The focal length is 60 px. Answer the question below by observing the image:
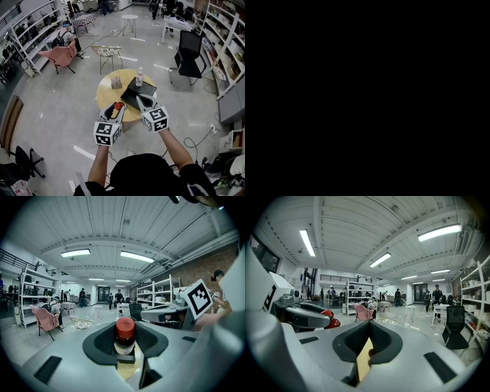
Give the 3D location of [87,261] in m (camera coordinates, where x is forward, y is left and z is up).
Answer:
(2.551, 1.940, 1.702)

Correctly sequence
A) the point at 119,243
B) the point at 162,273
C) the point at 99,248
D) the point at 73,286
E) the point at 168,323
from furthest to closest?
1. the point at 73,286
2. the point at 162,273
3. the point at 99,248
4. the point at 119,243
5. the point at 168,323

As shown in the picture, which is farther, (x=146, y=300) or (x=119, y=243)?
(x=146, y=300)

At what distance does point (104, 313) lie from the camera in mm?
3550

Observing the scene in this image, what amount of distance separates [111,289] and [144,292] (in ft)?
9.180

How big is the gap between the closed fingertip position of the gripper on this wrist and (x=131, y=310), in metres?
1.711

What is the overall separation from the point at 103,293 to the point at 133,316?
4027 millimetres

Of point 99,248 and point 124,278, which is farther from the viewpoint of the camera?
point 124,278

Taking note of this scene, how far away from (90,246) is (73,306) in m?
3.355

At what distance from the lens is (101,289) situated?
4993 millimetres

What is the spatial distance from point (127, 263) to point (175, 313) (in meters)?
3.199

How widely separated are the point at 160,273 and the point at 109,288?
4077 millimetres

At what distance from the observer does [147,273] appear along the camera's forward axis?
3267mm

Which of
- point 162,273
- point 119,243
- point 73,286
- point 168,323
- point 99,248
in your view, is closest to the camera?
point 168,323

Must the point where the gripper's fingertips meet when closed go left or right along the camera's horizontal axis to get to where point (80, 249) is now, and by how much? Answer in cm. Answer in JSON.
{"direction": "left", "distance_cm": 168.8}

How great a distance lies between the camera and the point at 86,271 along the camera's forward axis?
367.5cm

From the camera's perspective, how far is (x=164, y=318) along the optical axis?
0.417 feet

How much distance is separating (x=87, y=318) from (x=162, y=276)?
181.57 inches

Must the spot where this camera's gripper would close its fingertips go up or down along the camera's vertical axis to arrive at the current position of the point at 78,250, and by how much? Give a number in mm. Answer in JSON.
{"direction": "up", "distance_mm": 1411}

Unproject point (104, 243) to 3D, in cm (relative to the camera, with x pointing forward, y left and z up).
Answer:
(156.8, 63.2, 169.3)

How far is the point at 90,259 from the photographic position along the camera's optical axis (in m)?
2.378

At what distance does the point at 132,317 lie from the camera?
5.043 feet

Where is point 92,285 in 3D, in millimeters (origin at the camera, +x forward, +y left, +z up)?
(4860, 2826, 713)

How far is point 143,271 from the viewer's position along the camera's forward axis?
351.9 cm

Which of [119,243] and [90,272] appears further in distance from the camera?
[90,272]

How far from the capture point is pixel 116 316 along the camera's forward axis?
11.014 ft

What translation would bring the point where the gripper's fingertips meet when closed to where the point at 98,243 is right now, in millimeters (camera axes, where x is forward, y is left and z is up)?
(1425, 867, 1758)
